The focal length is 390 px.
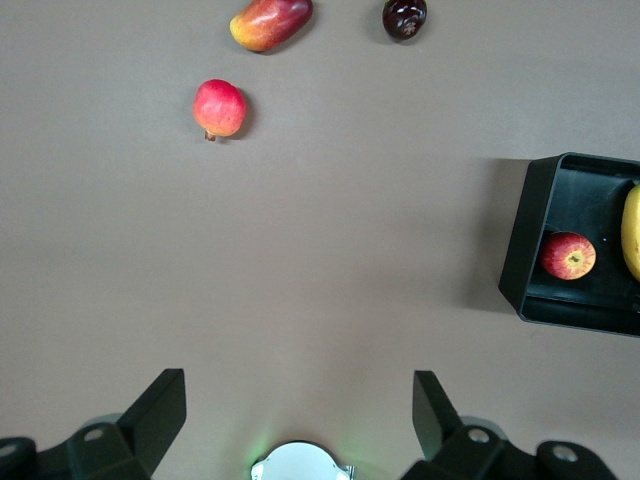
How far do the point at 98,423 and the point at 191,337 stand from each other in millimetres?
626

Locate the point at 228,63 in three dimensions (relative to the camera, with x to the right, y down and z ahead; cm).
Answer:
(-14.6, -27.9, 59.4)

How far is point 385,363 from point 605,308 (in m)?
0.384

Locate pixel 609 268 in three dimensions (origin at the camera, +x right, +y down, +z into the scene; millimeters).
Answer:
(477, 40, 639)

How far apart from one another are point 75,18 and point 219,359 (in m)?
0.599

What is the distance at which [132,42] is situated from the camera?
59.3 cm

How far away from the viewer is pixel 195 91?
0.605 metres

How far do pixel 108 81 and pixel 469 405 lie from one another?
825 mm

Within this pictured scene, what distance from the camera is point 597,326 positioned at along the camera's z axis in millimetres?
567

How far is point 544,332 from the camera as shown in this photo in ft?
2.193

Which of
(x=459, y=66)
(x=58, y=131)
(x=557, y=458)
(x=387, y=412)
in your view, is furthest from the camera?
(x=387, y=412)

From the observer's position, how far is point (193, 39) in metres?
0.589

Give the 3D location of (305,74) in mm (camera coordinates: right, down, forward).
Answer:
(-27, -261, 592)

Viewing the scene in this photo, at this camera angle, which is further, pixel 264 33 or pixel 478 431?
pixel 264 33

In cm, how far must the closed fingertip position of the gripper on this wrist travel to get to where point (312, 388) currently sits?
58.1

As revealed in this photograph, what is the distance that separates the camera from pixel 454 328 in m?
0.672

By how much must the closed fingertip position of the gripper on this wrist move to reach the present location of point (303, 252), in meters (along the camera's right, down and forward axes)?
(-0.023, -0.049, 0.489)

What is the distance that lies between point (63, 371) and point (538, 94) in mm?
952

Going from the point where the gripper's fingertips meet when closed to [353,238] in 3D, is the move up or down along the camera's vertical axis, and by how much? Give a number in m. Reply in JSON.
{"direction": "up", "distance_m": 0.072}

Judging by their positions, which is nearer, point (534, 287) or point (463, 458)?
point (463, 458)

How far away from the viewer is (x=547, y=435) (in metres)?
0.709

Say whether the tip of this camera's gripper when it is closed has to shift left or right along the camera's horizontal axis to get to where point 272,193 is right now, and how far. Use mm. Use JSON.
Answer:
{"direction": "left", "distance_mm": 72}

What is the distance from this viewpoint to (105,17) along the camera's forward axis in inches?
23.11

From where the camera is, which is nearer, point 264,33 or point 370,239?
point 264,33

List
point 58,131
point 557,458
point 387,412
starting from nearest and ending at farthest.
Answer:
point 557,458
point 58,131
point 387,412

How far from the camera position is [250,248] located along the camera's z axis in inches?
25.85

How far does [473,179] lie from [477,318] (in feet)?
0.783
